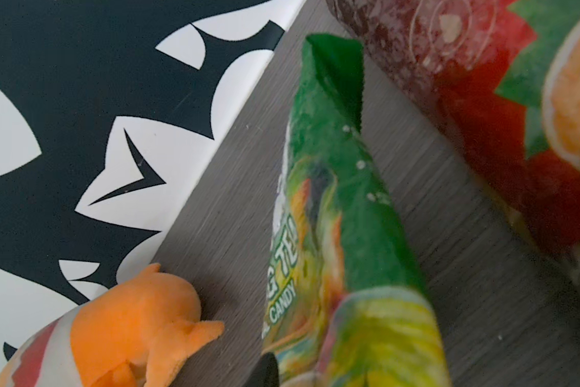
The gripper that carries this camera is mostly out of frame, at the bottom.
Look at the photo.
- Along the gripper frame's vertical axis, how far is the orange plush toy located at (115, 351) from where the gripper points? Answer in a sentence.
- For the arm to point straight at the orange plush toy located at (115, 351), its up/down shift in the end effector's frame is 0.114 m down.
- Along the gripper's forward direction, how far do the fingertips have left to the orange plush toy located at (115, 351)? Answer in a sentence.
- To be level with the orange plush toy located at (115, 351), the gripper must still advance 0.096 m.
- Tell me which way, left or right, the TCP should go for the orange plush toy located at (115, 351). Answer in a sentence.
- The orange plush toy located at (115, 351) is positioned to the gripper's left.
